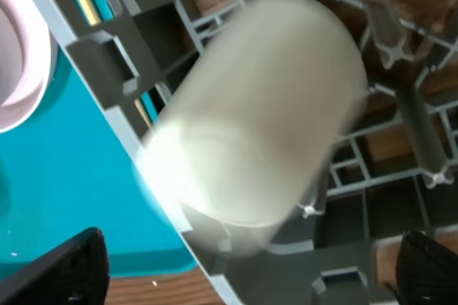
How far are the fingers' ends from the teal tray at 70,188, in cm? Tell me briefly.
From the fingertips, the distance to the teal tray at 70,188 comes to 27.5 centimeters.
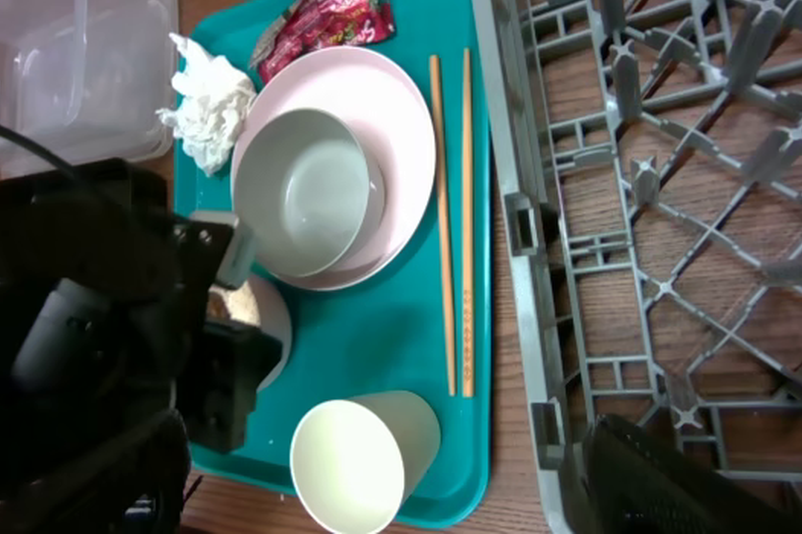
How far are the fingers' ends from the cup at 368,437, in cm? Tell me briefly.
From the fingertips, the distance to the cup at 368,437 comes to 20.6 centimeters.
